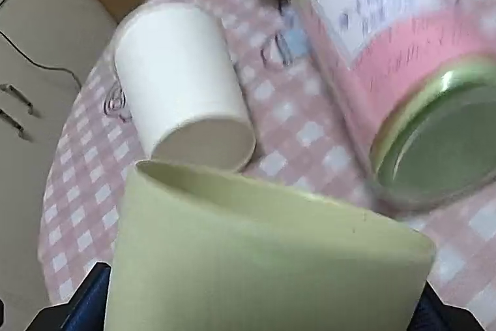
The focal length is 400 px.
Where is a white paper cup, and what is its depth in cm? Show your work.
Pixel: (174, 68)
Edge pixels: (128, 107), (235, 73)
Size in pixels = √((235 − 128)² + (107 − 73)²) = 112 px
True size ≈ 5.8 cm
Distance = focal length × true size ÷ size in pixels = 400 × 5.8 ÷ 112 = 20.7 cm
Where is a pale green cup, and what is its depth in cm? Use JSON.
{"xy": [261, 307], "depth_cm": 6.1}
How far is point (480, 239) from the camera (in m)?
0.14
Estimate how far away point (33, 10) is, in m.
0.86
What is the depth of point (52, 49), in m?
0.92
